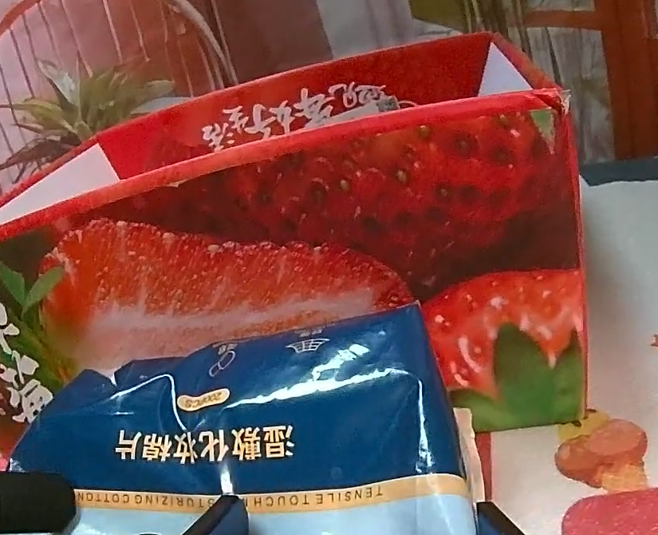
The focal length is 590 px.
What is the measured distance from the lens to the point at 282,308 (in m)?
0.21

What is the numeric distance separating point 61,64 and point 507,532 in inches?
28.93

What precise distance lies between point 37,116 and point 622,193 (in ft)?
2.23

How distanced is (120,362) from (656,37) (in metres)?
0.57

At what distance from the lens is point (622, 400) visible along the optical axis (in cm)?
21.3

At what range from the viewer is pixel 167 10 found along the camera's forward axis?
1.999 feet

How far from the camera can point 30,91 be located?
683mm

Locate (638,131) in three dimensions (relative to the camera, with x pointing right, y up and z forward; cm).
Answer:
(31.9, 15.5, 55.7)

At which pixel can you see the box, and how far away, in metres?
[306,232], 0.192 metres

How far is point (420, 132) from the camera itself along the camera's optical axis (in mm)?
170

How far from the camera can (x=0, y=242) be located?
8.49 inches

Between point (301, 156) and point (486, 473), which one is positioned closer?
point (301, 156)

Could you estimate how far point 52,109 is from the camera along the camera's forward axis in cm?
69.0

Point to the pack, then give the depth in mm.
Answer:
(290,456), 142 mm

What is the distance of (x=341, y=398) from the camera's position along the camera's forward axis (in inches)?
5.75

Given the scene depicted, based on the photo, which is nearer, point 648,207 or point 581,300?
point 581,300

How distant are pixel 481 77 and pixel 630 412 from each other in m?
0.24

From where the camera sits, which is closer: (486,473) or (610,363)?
(486,473)

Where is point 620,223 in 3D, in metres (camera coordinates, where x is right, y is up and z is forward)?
(0.185, 0.034, 0.350)
